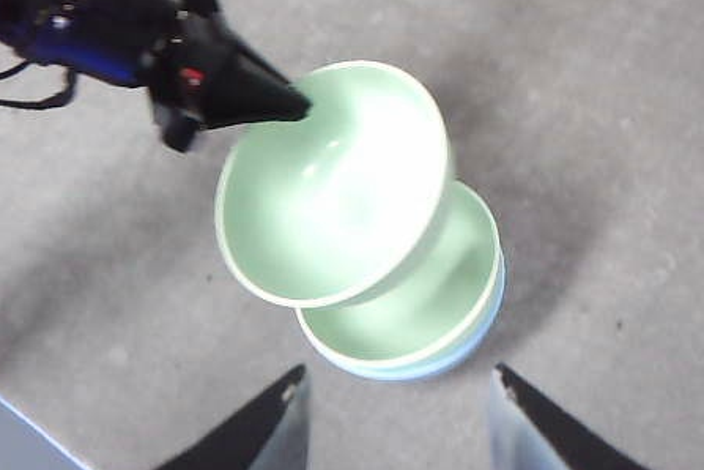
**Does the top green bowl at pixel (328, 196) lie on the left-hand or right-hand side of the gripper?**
left

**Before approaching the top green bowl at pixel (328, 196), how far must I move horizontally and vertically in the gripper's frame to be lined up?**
left: 43 mm, then down: 53 mm

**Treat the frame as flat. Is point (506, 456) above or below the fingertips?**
below

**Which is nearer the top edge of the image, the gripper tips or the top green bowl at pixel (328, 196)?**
the top green bowl at pixel (328, 196)

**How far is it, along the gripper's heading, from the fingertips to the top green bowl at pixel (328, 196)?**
287 mm

